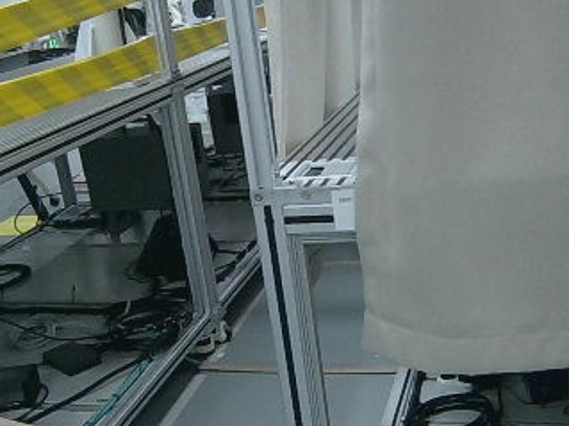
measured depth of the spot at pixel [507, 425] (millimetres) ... 1678
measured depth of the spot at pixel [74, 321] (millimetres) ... 2472
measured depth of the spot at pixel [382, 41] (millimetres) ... 906
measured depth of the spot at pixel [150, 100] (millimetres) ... 2101
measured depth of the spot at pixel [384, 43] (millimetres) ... 906
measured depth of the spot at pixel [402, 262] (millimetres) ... 963
